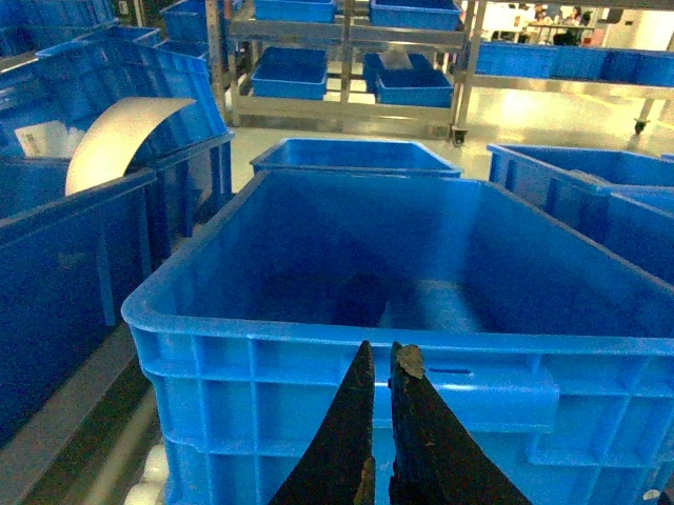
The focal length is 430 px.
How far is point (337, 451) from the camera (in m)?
0.067
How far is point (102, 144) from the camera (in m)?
0.516
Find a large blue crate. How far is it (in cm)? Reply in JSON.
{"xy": [321, 155], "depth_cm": 101.2}
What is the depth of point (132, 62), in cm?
60.1
